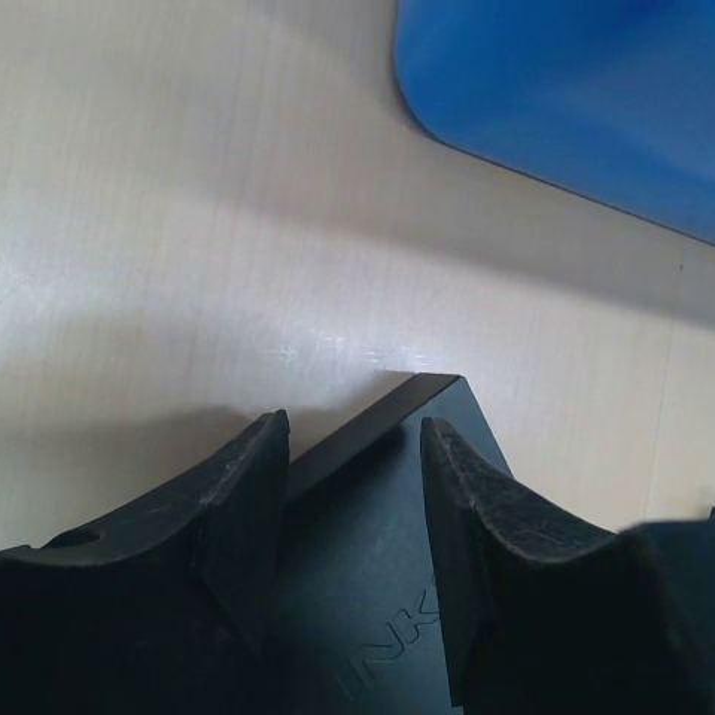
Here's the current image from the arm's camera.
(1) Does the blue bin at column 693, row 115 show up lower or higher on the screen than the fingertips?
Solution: higher
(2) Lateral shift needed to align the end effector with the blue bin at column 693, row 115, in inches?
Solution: right 3.0 in
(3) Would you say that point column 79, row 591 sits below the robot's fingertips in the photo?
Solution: yes
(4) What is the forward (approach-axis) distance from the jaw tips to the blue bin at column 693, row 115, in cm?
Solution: about 4.2 cm
